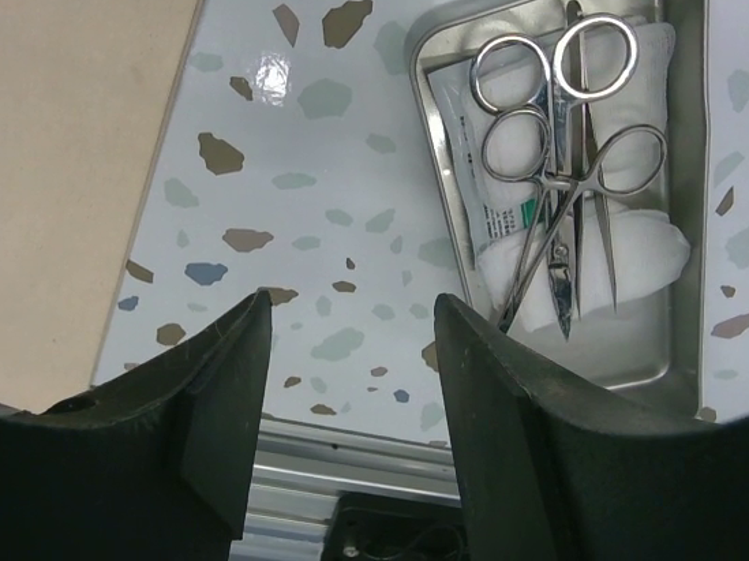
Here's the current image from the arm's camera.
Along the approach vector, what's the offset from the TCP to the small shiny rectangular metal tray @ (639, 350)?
1.6 inches
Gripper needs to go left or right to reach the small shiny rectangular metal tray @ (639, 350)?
Right
